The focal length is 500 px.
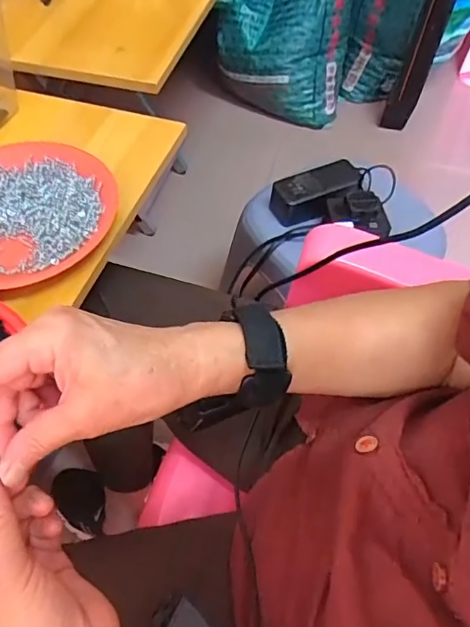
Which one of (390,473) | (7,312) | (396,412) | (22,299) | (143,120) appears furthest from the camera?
(143,120)

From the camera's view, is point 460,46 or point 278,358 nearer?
point 278,358

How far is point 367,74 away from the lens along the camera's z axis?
143.5 cm

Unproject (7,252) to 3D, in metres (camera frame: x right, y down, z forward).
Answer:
(-0.218, -0.057, 0.452)

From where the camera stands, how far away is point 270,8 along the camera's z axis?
1271 millimetres

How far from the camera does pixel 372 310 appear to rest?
326 millimetres

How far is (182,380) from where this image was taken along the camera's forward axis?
265 mm

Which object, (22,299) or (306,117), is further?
(306,117)

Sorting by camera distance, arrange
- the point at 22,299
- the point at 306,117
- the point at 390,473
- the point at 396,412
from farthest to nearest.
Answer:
the point at 306,117, the point at 22,299, the point at 396,412, the point at 390,473

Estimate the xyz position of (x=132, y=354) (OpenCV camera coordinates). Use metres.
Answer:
(-0.054, 0.022, 0.256)

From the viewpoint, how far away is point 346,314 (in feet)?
1.056

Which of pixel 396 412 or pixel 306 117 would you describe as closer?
pixel 396 412

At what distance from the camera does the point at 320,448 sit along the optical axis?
35.6 centimetres

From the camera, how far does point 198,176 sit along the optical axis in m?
1.511

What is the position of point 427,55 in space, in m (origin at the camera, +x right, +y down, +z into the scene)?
(0.479, -0.653, 1.346)

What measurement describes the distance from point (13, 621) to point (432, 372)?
283 mm

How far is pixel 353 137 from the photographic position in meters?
1.411

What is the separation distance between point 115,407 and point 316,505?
0.534 ft

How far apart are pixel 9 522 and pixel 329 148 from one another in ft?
4.466

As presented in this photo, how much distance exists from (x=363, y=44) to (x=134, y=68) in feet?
2.036

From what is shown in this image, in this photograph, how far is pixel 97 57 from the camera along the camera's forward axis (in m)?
1.278

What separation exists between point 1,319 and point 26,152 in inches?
8.42

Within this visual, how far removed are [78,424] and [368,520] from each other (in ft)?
0.535
